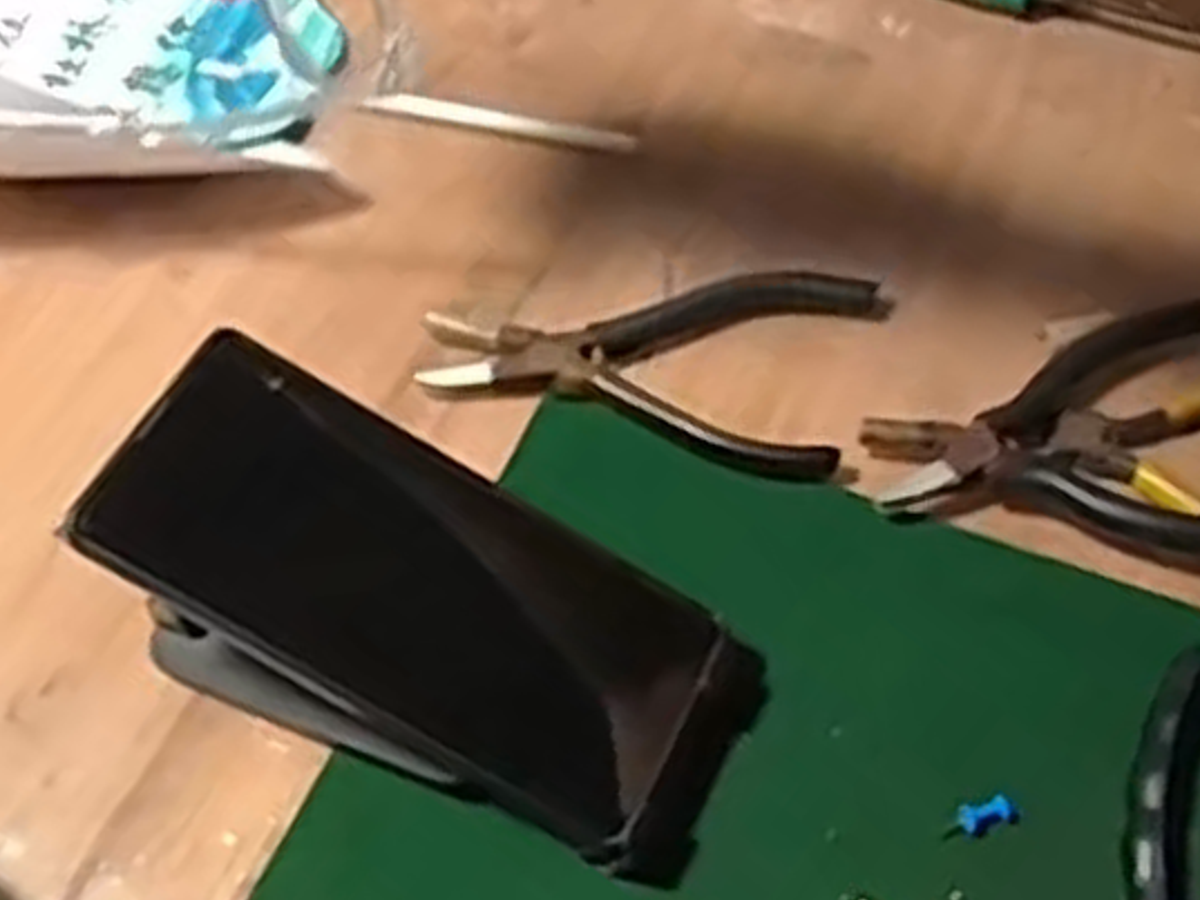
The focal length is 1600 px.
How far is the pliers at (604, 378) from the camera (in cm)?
52.5
